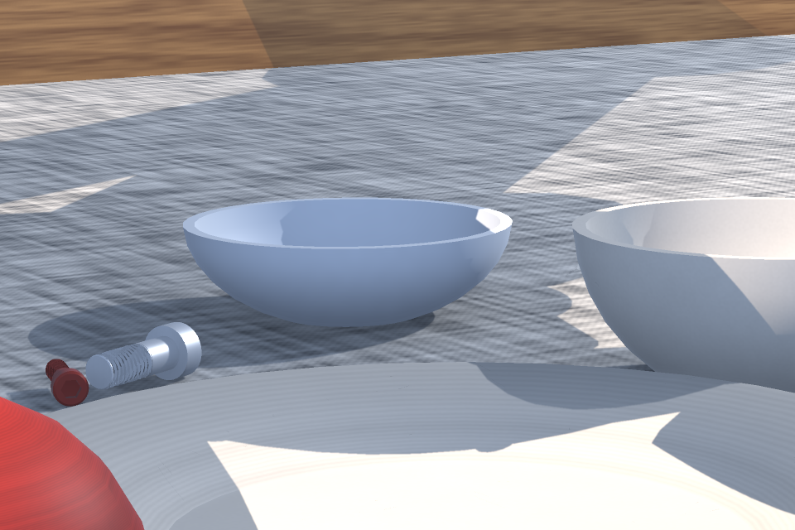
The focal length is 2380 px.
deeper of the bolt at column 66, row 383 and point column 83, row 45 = point column 83, row 45
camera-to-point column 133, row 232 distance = 74.0cm
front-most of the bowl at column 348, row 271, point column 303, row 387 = point column 303, row 387
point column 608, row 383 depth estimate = 46.6cm
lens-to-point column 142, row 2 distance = 123.9cm
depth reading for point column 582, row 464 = 44.1cm
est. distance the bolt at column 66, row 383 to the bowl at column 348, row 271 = 8.6cm
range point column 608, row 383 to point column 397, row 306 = 12.1cm
